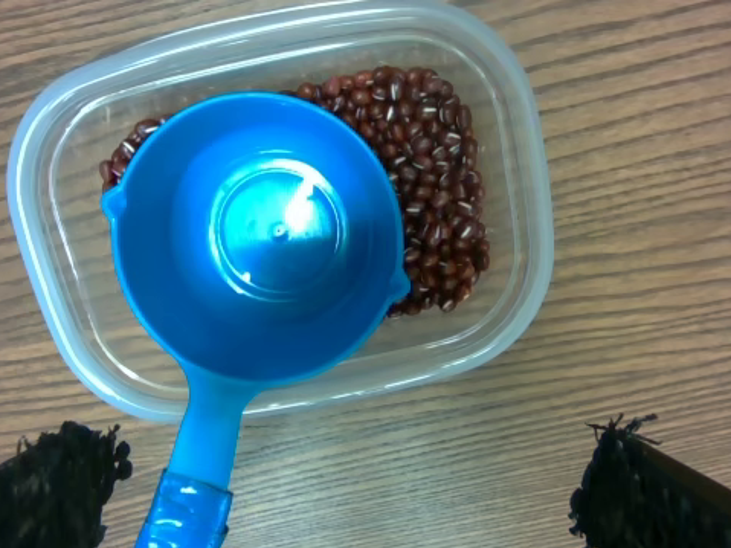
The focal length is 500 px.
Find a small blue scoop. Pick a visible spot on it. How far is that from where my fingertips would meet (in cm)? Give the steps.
Where the fingertips would meet: pixel (353, 453), depth ≈ 9.5 cm
Small blue scoop: pixel (252, 208), depth ≈ 18.1 cm
Forward = object depth - fingertip depth = 18.1 - 9.5 = 8.6 cm
Right of the fingertips ≈ -3.7 cm
Down from the fingertips ≈ -5.8 cm
Straight-line distance = sqrt(forward^2 + right^2 + down^2) = sqrt(8.6^2 + (-3.7)^2 + (-5.8)^2) = 11.0 cm
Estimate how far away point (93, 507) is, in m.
0.088
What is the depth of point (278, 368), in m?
0.154
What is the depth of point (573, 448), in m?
0.247
